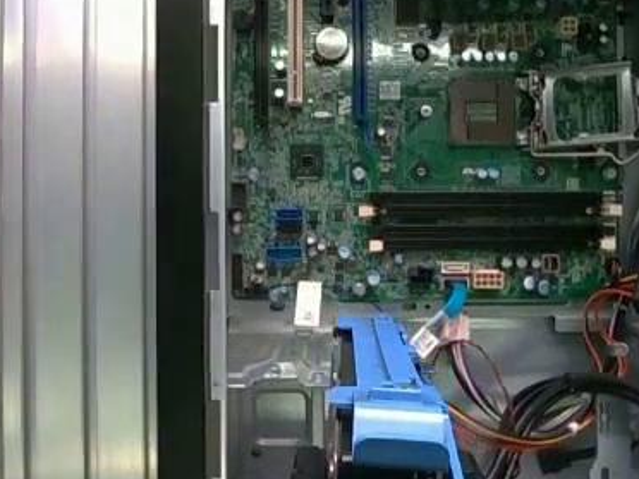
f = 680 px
- If I'm looking through this camera, how far away is the point at (x=284, y=248)? In cm, please.
- 42.3 cm.
- Could you estimate how far the point at (x=112, y=361) is from the camera? In cm, please.
- 45.2 cm.
- distance camera the point at (x=50, y=363)
In cm, please.
- 45.3 cm.
- depth of the point at (x=452, y=196)
In cm, please.
- 41.9 cm.
- For this image, determine the depth of the point at (x=394, y=261). In cm, please.
- 42.4 cm.
- From this vantage point, how far off is the point at (x=2, y=296)? In cm, please.
- 45.3 cm.
- Compute the norm of the vector from the point at (x=2, y=296) to the point at (x=452, y=196). In cm, please.
- 30.0 cm.
